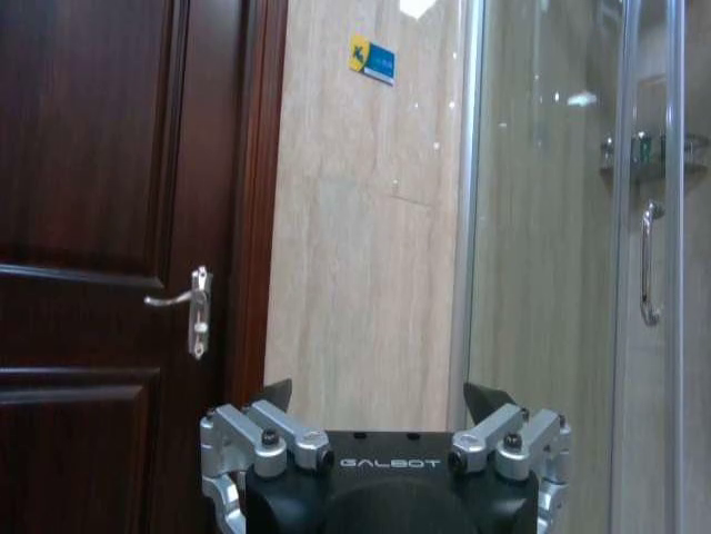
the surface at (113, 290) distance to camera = 0.710 metres
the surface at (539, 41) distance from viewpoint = 0.844 metres
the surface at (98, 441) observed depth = 0.698 metres
